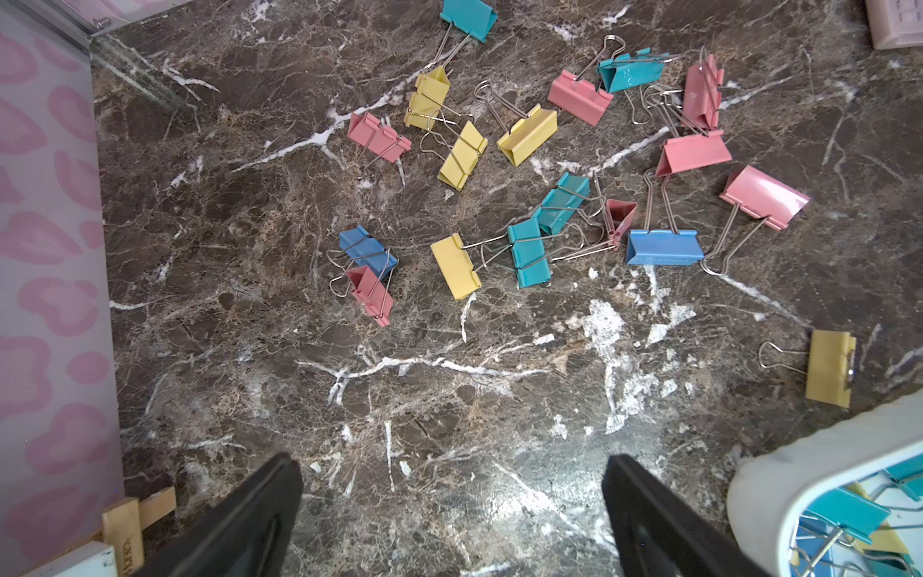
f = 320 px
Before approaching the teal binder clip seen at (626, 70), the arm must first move 149 mm right and 118 mm up.
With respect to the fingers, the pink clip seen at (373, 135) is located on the left.
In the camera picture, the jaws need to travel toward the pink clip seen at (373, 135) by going up.
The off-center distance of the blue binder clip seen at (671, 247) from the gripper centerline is 177 mm right.
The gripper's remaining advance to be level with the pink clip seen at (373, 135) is 240 mm.
